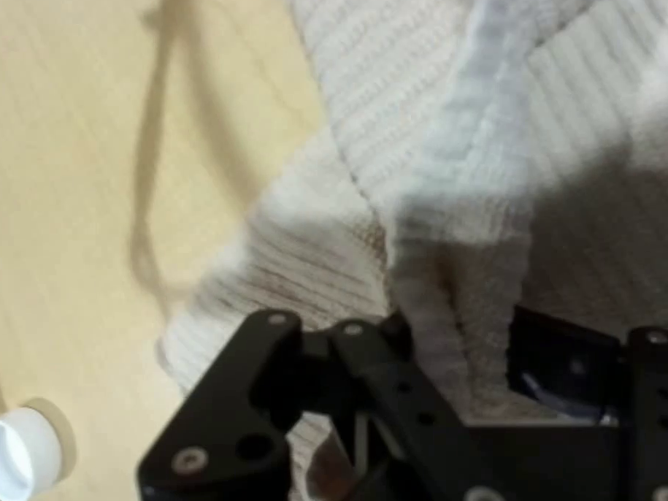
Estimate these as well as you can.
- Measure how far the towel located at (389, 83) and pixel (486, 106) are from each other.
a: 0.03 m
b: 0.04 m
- a
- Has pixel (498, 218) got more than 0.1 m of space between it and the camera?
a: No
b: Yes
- b
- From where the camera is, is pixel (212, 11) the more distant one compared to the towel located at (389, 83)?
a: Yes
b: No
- a
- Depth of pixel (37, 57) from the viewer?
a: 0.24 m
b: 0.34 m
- a
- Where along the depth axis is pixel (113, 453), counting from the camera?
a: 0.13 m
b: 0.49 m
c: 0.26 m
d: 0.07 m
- c
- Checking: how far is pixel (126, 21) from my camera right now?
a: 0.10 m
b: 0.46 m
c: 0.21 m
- c
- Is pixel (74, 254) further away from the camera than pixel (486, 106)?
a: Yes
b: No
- a
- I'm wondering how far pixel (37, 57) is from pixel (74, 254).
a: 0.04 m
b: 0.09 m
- b
